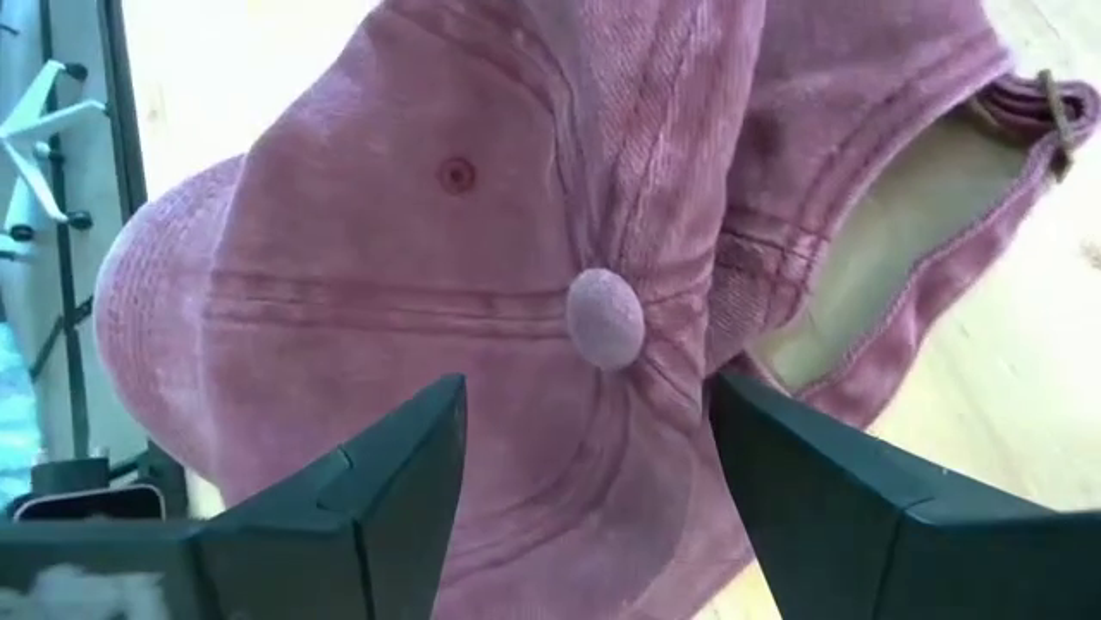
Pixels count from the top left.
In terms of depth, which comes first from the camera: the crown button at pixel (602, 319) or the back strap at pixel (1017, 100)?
the crown button
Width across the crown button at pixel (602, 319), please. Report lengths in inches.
0.5 inches
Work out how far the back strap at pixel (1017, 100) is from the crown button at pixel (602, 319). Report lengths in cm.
10.5 centimeters
